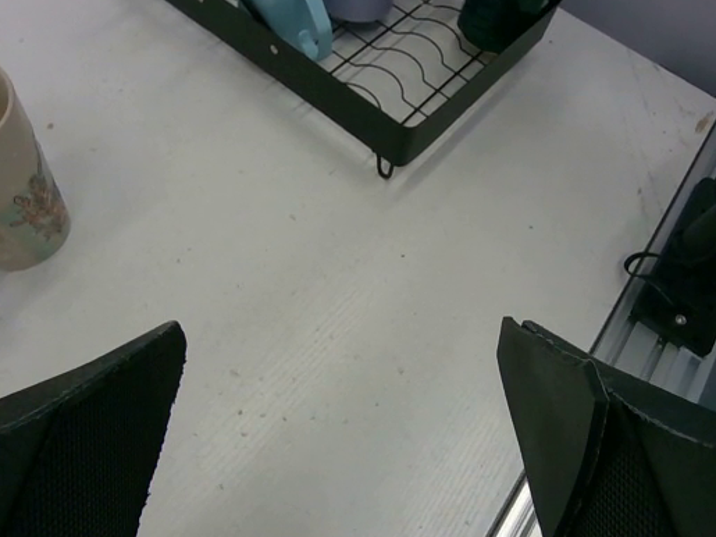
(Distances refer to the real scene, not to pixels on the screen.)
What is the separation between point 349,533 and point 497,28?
0.484 m

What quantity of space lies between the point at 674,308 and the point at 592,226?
103 mm

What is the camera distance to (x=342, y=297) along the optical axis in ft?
1.449

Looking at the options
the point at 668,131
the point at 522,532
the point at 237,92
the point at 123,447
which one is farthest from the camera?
the point at 668,131

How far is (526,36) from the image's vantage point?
55.2 centimetres

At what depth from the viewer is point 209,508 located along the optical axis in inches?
14.10

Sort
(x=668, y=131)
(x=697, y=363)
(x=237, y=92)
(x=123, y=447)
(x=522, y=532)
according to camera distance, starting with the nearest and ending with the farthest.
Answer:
(x=123, y=447) < (x=522, y=532) < (x=697, y=363) < (x=237, y=92) < (x=668, y=131)

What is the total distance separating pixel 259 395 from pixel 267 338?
44 mm

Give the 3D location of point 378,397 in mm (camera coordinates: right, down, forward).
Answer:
(16, 96, 407)

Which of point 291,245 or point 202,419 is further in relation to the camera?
point 291,245

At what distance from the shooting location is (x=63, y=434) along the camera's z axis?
92mm

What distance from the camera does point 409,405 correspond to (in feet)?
1.334

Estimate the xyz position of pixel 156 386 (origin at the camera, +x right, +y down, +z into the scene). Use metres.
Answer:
(-0.047, 0.027, 0.127)

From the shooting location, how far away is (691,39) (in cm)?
64.8

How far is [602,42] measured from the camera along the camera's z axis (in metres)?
0.647

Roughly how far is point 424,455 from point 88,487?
322 mm

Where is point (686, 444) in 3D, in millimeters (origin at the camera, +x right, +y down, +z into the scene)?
(43, 23, 69)

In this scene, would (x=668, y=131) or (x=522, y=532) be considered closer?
(x=522, y=532)

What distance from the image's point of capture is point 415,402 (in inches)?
16.07

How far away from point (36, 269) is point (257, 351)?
7.19 inches

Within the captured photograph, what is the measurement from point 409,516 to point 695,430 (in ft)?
1.093

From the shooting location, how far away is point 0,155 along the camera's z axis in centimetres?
32.6

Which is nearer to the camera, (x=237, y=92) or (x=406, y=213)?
(x=406, y=213)
